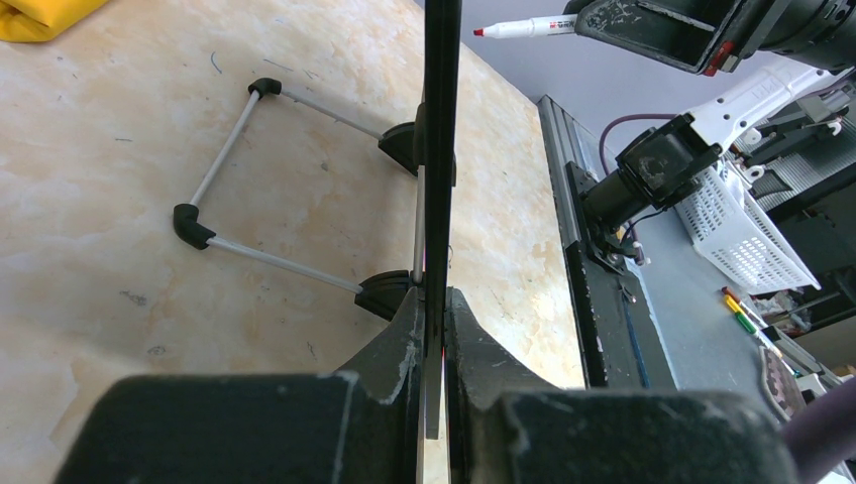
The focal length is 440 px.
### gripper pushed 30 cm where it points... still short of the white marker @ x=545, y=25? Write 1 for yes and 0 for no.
0

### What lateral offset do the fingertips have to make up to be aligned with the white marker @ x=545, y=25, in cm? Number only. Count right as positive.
6.2

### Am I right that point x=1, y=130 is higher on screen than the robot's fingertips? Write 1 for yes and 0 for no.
1

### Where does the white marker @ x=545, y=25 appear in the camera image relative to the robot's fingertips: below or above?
above

